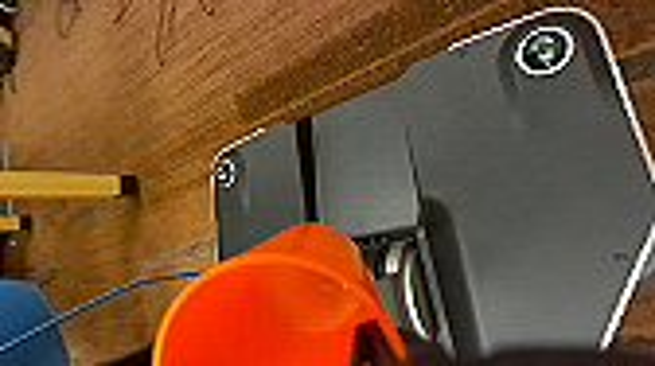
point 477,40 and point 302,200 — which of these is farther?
point 302,200

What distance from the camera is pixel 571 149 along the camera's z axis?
378mm

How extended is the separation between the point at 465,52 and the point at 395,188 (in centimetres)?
20.3

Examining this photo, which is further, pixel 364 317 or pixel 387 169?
pixel 387 169

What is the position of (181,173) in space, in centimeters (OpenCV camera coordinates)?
(-42.1, -2.8, 101.9)

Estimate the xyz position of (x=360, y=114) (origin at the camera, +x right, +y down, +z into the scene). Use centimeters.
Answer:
(5.7, -11.5, 59.2)

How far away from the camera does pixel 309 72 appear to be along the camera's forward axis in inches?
29.41

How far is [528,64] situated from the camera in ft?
1.316

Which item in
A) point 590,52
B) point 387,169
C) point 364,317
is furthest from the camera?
point 387,169

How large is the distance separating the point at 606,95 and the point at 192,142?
93.9 centimetres

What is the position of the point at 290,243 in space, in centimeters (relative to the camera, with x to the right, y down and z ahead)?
(-1.6, 2.6, 15.3)

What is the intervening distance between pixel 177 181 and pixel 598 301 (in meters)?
0.991

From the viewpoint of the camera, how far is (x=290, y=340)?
166mm

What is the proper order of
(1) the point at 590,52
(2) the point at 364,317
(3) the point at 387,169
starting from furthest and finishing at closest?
(3) the point at 387,169, (1) the point at 590,52, (2) the point at 364,317

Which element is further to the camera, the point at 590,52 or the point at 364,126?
the point at 364,126

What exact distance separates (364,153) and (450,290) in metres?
0.248

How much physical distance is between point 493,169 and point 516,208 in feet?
0.169

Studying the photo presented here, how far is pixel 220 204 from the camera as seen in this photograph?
695 millimetres

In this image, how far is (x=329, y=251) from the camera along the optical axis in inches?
5.77

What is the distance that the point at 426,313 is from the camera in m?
0.383

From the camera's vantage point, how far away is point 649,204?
336 millimetres

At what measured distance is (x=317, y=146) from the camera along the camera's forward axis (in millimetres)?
628

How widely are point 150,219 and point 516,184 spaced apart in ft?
3.618
